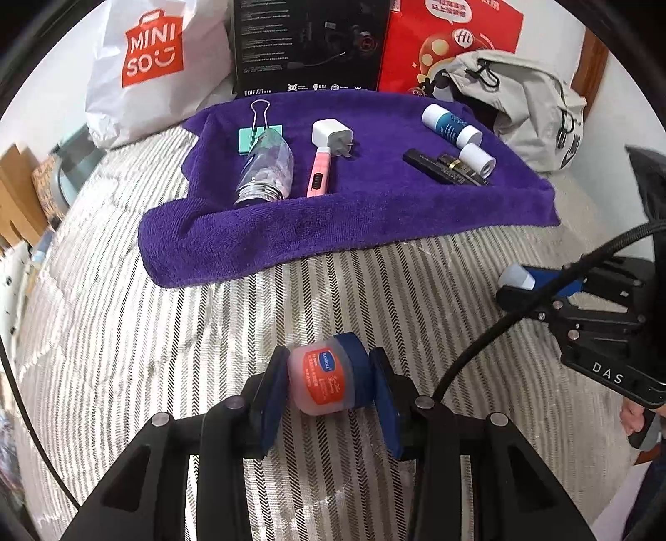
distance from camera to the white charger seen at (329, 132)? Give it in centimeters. 18.7 cm
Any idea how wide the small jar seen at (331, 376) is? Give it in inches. 1.4 in
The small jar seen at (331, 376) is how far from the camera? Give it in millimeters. 102 mm
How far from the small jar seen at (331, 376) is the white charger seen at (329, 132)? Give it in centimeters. 18.9 cm
